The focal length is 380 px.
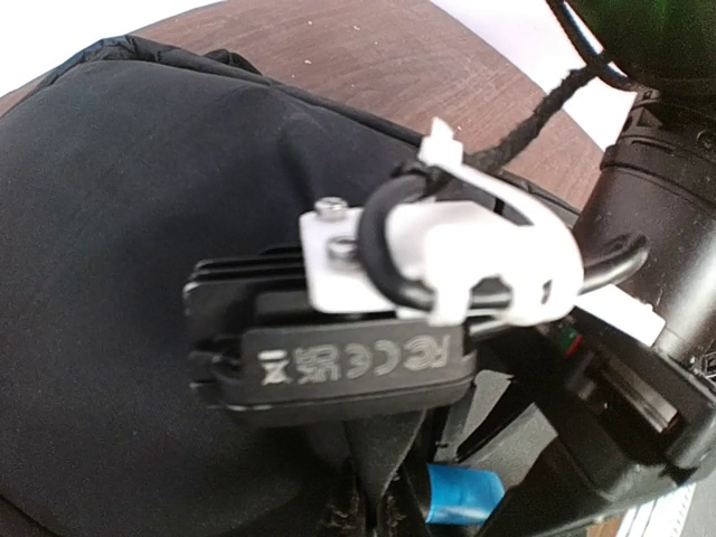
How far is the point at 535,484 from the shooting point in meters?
0.077

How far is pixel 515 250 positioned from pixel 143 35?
42.9 centimetres

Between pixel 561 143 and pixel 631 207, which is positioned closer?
pixel 631 207

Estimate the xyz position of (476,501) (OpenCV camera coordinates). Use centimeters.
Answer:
(4.3, 8.8, 12.8)

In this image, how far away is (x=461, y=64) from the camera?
0.430 metres

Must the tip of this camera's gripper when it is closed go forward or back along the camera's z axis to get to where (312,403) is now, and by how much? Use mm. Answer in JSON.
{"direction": "back", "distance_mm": 38}

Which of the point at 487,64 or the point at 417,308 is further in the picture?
the point at 487,64

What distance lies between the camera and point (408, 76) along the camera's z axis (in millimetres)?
378

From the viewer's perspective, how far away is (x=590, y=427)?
6.7cm

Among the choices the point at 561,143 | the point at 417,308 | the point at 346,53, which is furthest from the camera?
the point at 561,143

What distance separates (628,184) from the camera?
0.082 meters

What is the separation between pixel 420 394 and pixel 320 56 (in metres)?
0.388

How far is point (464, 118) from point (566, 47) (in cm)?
27.6

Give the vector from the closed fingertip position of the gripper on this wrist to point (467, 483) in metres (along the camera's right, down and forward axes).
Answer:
(0.039, 0.029, 0.040)

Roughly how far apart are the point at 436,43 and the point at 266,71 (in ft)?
0.835

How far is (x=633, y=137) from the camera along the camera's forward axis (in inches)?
3.28

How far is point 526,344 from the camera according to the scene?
9.5 centimetres

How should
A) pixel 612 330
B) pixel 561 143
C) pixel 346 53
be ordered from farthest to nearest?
1. pixel 561 143
2. pixel 346 53
3. pixel 612 330

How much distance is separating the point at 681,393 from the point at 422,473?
103 millimetres

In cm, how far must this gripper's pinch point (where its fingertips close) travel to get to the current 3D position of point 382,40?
45.7

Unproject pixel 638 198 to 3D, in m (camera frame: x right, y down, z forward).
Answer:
(0.069, -0.021, 0.078)

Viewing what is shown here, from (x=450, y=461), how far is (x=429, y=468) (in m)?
0.011

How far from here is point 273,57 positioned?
326 millimetres

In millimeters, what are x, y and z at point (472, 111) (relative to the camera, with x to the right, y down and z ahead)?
(120, -192, 390)

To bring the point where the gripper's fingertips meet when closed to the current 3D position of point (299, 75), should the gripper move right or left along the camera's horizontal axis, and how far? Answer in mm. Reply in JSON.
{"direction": "left", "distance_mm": 67}

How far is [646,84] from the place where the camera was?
61mm
